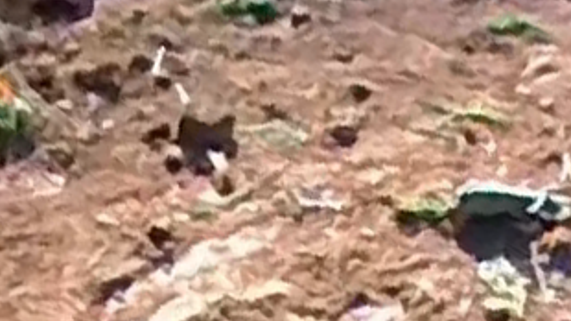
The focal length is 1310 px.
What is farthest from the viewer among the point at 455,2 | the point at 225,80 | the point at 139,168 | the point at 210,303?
the point at 455,2

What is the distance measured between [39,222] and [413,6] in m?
0.668

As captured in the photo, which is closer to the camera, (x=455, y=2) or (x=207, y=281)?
(x=207, y=281)

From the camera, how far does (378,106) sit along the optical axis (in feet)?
4.790

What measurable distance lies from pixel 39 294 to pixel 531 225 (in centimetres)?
45.9

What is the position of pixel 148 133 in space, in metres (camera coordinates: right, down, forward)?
(-0.140, -0.028, 1.367)

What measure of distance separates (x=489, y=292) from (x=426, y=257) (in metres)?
0.073

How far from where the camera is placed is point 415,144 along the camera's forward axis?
139.7 centimetres

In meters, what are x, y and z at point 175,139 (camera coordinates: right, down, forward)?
(-0.111, -0.022, 1.356)

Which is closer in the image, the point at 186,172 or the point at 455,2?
the point at 186,172

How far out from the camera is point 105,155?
1.321m

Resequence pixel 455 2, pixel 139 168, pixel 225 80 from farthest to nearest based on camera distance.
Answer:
1. pixel 455 2
2. pixel 225 80
3. pixel 139 168

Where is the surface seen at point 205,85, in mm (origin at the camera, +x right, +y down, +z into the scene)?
(-86, -81, 1438)

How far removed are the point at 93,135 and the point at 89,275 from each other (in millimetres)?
211

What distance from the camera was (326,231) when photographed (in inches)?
49.19

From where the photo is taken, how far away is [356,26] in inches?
64.36

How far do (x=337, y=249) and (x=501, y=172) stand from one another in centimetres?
22.9

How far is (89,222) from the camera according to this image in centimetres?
122.5

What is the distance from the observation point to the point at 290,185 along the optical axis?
1.309m

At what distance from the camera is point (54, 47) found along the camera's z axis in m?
1.456

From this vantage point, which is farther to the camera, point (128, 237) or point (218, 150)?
point (218, 150)

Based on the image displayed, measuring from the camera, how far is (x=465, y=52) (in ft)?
5.201

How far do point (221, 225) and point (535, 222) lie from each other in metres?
0.301
